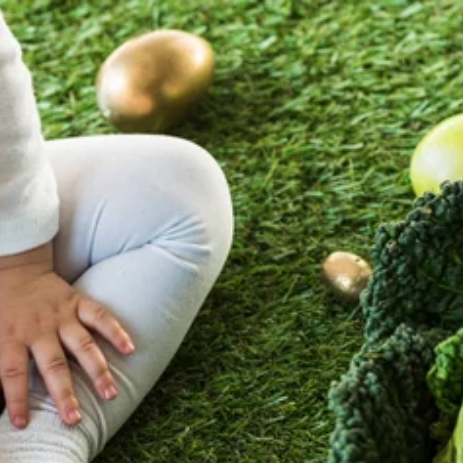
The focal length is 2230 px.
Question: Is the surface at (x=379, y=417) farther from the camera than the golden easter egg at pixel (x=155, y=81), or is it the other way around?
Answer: The golden easter egg at pixel (x=155, y=81) lies farther out.

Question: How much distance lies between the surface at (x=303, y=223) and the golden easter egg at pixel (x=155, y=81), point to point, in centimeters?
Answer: About 12.9 centimeters.

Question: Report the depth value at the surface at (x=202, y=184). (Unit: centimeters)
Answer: Looks like 116.9 centimeters.

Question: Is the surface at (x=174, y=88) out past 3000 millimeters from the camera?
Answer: no

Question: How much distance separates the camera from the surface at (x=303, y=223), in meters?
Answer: That's 1.259 meters.

